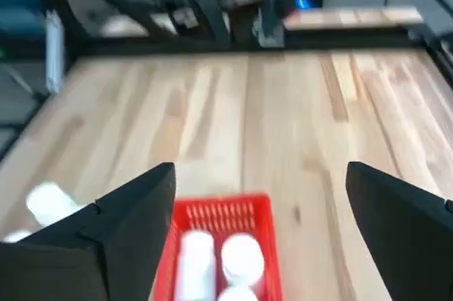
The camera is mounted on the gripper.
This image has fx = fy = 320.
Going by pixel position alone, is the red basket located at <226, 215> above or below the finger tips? below
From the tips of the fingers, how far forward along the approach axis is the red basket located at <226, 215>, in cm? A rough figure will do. 21
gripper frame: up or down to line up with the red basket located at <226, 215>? down
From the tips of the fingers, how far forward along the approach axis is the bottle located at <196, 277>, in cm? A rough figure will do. 14
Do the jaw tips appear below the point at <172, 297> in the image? no
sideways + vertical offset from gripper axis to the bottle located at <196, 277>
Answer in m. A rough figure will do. left by 0.05, down by 0.19
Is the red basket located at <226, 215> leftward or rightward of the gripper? left
